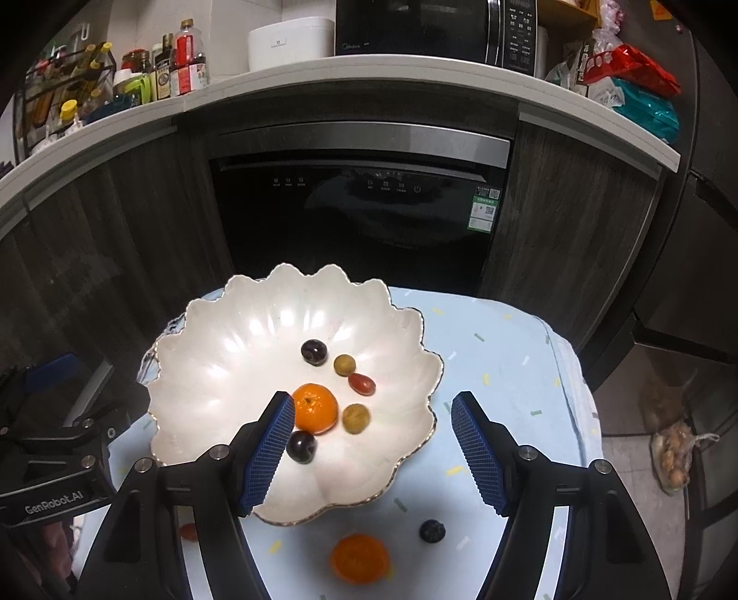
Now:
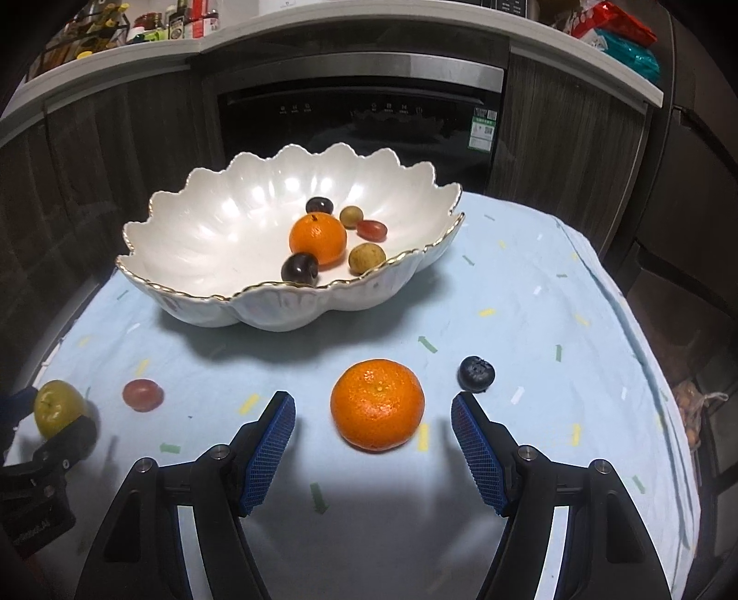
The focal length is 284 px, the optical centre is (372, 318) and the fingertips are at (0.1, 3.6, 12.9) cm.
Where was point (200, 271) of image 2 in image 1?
[216, 423]
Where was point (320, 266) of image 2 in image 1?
[316, 436]
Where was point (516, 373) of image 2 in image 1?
[467, 523]
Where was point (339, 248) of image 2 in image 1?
[332, 423]
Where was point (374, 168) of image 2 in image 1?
[366, 306]
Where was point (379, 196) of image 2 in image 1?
[370, 338]
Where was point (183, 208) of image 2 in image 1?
[188, 349]
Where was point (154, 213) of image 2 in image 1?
[162, 364]
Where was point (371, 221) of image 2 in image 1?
[361, 376]
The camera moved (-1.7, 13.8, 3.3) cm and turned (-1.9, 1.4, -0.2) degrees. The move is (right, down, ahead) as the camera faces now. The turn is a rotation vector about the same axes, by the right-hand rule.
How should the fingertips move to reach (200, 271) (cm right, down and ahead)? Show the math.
In image 1: (216, 423)
Lens distortion: too large to triangulate
Depth ≈ 21.0 cm
Right of the camera ≈ -14.9 cm
Down from the camera ≈ -4.1 cm
From the fingertips = (right, down, depth) − fingertips = (-14.9, -4.1, 21.0) − (0.1, 3.6, 12.9) = (-15.0, -7.7, 8.1) cm
Would the fingertips close on that exact spot? no
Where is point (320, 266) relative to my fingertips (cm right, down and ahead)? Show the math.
In image 1: (316, 436)
Lens distortion: small
With the camera's turn undone = (316, 436) rotated by (1.9, -1.4, 0.2) degrees = (309, 425)
Shift in y = 425 − 266 = 159 px
Pixels from centre = 425 − 318 = 107 px
Depth = (focal length × move down − pixels from centre × move ahead) / shift = (284 × 13.8 − 107 × 3.3) / 159 = (3919.2 − 353.1) / 159 = 3566.1 / 159 = 22.4 cm
Right of the camera ≈ -4.2 cm
Down from the camera ≈ -4.3 cm
From the fingertips = (right, down, depth) − fingertips = (-4.2, -4.3, 22.4) − (0.1, 3.6, 12.9) = (-4.3, -7.9, 9.5) cm
Would the fingertips close on that exact spot? no
